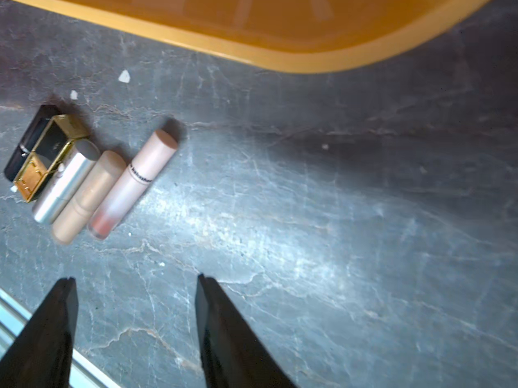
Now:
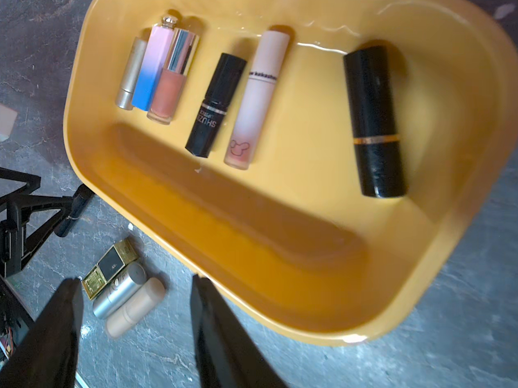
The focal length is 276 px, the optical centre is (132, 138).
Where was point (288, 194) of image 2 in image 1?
out of view
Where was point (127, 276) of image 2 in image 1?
[75, 154]
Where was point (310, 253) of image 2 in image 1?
[325, 35]
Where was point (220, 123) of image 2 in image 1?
out of view
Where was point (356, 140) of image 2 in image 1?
out of view
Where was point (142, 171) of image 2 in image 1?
[85, 2]
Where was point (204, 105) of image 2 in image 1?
out of view
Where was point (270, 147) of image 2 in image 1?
out of view
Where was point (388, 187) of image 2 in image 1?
out of view
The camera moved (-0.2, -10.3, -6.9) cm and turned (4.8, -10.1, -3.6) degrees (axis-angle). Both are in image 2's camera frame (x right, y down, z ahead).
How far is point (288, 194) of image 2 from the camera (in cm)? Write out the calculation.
Match in image 1: out of view, so can't triangulate
Depth by eye ≈ 19.7 cm
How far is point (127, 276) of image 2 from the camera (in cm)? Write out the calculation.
Match in image 1: (75, 154)
Lens distortion: small, but non-square pixels can throw off triangulation
Depth by eye ≈ 27.2 cm
